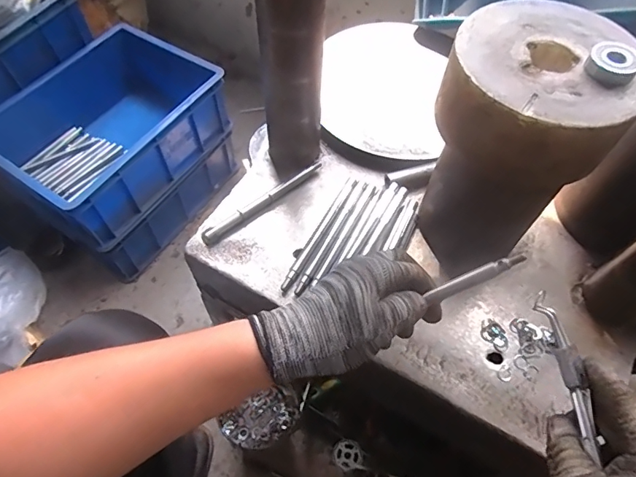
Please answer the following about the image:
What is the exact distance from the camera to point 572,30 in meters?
0.357

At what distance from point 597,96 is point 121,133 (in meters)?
0.975

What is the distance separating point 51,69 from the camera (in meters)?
0.864

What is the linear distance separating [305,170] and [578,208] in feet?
1.022

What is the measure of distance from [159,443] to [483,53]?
38.3 centimetres

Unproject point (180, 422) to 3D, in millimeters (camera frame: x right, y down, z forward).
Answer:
(-102, 137, 332)

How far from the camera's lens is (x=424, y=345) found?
17.51 inches

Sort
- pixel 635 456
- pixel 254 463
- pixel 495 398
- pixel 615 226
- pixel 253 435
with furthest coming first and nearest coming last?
1. pixel 254 463
2. pixel 253 435
3. pixel 615 226
4. pixel 495 398
5. pixel 635 456

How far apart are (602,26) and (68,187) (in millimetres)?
847

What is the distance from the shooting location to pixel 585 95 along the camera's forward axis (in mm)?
317

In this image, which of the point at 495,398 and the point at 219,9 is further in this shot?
the point at 219,9

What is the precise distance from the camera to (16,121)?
86.3cm

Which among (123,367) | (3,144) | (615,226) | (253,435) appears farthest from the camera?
(3,144)

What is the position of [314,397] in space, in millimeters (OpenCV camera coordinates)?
(-6, 289, 810)

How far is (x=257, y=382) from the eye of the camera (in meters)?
0.327

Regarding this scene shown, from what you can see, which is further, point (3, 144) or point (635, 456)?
point (3, 144)

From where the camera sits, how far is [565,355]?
0.305 meters

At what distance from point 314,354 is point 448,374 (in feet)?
0.586

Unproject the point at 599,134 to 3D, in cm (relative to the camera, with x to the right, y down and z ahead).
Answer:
(19.5, -7.2, 31.1)

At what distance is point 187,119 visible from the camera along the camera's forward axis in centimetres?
85.1

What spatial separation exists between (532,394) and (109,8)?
1.209m

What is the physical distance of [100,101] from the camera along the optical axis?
0.972 meters

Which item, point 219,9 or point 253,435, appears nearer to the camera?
point 253,435
